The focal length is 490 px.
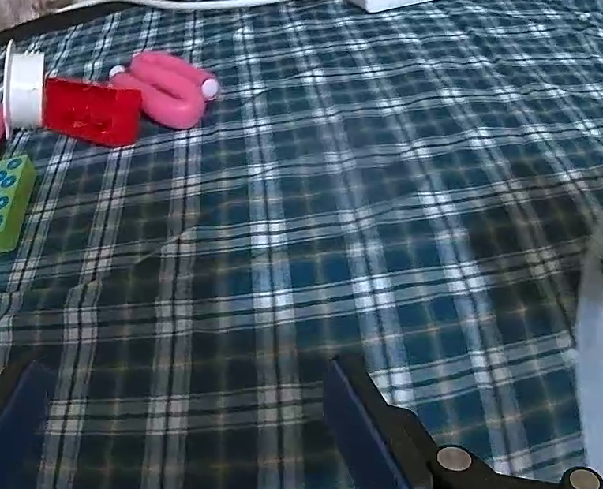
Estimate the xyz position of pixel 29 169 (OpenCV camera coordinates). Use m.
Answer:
(-0.148, -0.042, 0.235)

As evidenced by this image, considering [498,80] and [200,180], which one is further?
[498,80]

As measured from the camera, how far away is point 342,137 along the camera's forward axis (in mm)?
245

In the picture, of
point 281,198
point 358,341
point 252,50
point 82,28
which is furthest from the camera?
point 82,28

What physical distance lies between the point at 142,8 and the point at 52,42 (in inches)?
3.50

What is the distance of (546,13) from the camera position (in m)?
0.342

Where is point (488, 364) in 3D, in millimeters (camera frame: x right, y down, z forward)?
(69, 42, 163)

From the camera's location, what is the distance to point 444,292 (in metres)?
0.183

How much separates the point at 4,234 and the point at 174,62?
0.492 feet

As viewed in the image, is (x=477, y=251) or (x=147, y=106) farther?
(x=147, y=106)

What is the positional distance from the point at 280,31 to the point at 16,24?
0.295 metres

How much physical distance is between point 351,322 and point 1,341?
142 millimetres

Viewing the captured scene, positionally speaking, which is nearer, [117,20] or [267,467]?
[267,467]

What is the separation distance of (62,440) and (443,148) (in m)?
0.214

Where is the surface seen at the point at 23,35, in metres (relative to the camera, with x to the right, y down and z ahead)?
(-0.267, -0.213, 0.395)

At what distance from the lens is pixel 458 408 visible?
15.4 cm

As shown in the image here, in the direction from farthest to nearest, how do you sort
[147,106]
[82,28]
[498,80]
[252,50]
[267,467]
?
[82,28] → [252,50] → [498,80] → [147,106] → [267,467]

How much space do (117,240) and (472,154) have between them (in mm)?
176

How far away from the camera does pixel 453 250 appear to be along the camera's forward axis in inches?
7.70

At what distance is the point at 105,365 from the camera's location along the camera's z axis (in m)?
0.168

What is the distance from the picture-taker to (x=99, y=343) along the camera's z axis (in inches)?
6.84

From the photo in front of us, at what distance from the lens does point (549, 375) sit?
15.7cm

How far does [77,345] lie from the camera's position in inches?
6.81
